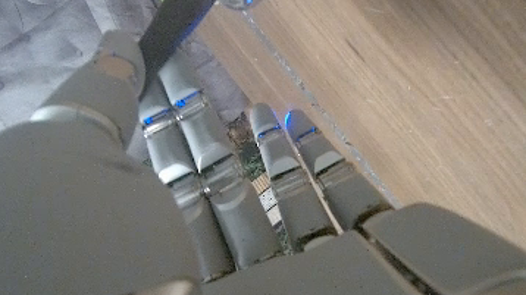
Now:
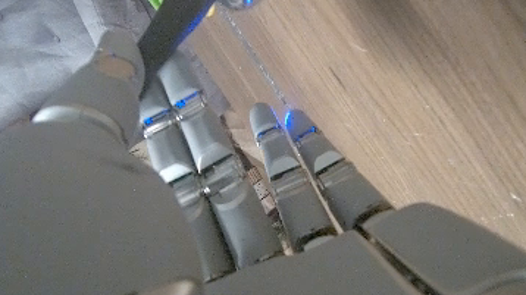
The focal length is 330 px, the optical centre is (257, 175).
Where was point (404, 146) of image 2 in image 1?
[434, 113]
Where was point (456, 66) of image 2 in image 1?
[486, 8]
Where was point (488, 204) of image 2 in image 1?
out of view
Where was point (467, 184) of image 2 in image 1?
[509, 145]
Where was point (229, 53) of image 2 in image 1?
[244, 46]
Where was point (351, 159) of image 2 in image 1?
[377, 138]
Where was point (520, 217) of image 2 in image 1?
out of view
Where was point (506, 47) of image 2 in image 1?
out of view
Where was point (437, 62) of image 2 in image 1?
[463, 7]
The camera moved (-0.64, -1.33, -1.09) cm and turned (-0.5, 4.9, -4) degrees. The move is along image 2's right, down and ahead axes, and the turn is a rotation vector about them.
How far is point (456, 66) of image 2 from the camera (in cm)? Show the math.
Match in image 1: (486, 8)
Lens distortion: small, but non-square pixels can throw off triangulation
Estimated depth ≈ 17.1 cm
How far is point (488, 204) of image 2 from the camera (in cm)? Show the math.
Match in image 1: out of view, so can't triangulate
Estimated depth ≈ 21.0 cm
